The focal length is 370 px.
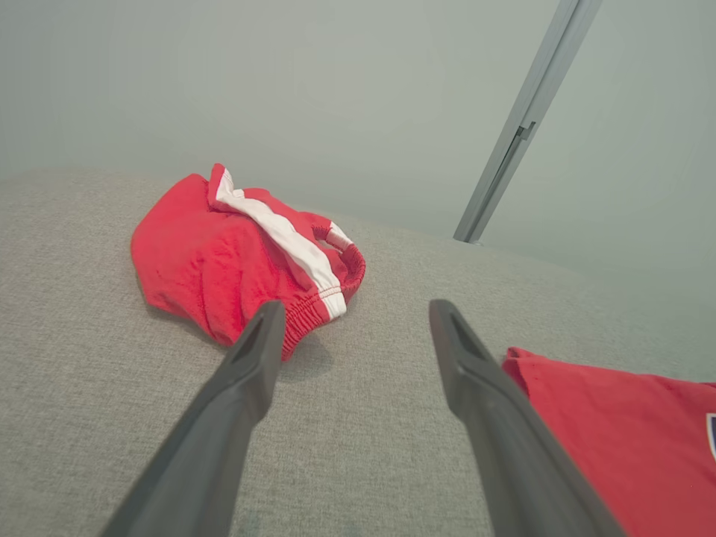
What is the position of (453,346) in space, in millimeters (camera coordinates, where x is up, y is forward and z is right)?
(-18, 83, 21)

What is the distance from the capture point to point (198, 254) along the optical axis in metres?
0.24

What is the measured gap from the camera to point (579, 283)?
468mm

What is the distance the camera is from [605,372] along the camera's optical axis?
25.8 cm

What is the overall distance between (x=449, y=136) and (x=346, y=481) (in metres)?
0.64

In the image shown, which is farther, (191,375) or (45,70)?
(45,70)

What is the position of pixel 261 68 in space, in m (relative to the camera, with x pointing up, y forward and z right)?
(0.336, 0.616, -0.162)

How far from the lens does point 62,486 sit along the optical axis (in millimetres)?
159

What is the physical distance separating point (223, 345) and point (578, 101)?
0.75 m

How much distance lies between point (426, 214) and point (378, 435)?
626 millimetres

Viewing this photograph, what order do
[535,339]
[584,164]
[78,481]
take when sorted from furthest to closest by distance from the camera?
[584,164]
[535,339]
[78,481]

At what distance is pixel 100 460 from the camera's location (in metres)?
0.17

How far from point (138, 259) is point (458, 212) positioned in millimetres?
654

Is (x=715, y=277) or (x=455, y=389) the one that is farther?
(x=715, y=277)

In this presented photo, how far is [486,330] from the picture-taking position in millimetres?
315

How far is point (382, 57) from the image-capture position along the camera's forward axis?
61.2 cm

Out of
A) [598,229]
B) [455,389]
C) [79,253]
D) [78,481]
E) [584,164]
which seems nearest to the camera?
[455,389]

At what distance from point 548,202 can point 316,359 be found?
2.396ft

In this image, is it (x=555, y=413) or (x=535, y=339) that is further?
(x=535, y=339)

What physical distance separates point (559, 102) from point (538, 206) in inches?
8.48

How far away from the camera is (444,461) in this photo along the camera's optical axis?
20.9 cm

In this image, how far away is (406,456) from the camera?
20.6 centimetres

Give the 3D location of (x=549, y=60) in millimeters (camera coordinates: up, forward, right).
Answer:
(364, 626, 335)
